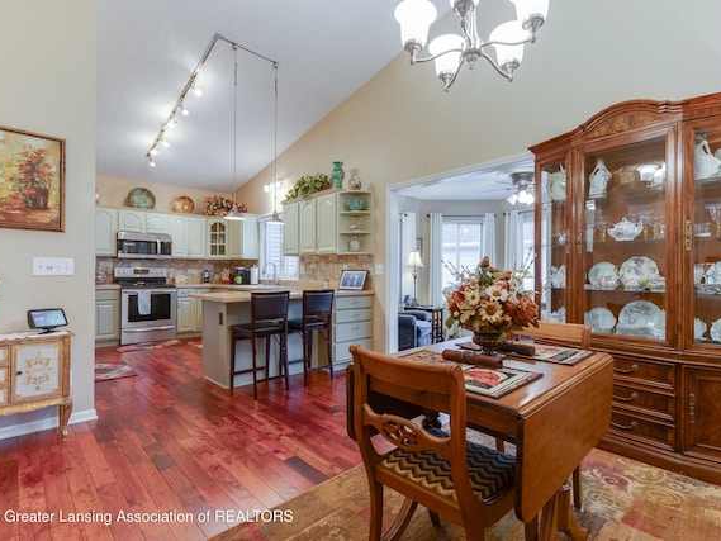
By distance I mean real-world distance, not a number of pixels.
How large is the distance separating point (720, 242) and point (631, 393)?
0.99m

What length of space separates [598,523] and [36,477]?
286cm

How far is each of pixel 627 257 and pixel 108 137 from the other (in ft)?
19.6

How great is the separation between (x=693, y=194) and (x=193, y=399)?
382 centimetres

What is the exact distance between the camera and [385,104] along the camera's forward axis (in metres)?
4.31

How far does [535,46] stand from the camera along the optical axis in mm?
3001

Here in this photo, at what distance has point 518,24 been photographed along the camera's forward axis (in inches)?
74.1

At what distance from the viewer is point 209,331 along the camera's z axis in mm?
3757

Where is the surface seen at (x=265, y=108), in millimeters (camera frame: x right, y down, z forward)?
(-1204, -2065, 4823)

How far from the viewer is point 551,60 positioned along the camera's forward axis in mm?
2895

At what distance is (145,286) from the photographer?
18.9ft

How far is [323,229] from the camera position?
4.66 metres

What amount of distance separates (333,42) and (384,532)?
4.14 meters

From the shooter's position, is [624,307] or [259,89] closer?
[624,307]

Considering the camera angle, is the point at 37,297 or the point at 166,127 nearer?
the point at 37,297

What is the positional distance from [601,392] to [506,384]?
602 mm

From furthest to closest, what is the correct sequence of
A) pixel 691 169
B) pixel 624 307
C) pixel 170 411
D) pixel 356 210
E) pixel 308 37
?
pixel 356 210 → pixel 308 37 → pixel 170 411 → pixel 624 307 → pixel 691 169

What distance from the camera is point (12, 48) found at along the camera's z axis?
250 centimetres

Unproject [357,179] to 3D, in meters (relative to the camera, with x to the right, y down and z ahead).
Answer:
(-0.03, -1.10, 4.54)

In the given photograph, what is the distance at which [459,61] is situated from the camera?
2.24 meters

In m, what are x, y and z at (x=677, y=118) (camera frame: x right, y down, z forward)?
(1.77, -0.85, 2.06)

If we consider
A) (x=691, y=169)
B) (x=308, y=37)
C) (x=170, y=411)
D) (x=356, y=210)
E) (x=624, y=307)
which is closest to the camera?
(x=691, y=169)

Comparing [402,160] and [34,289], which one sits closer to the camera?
[34,289]
